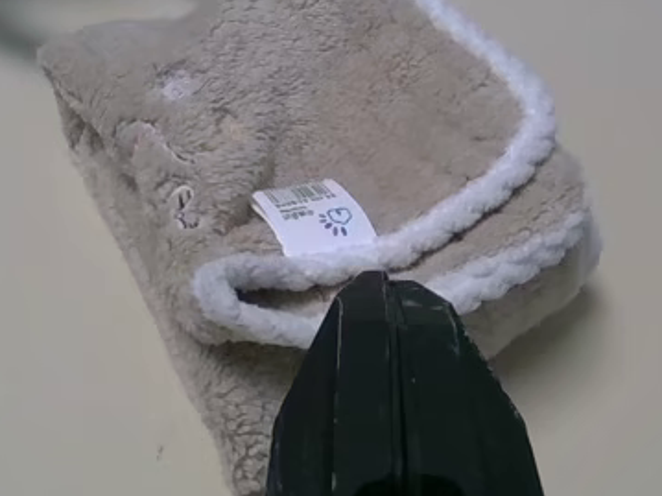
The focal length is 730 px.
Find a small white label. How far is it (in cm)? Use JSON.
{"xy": [312, 218], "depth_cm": 18.8}
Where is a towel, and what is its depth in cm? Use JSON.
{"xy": [321, 70], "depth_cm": 22.9}
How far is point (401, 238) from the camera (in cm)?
18.2
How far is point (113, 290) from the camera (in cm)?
21.9
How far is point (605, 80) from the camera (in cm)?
31.0
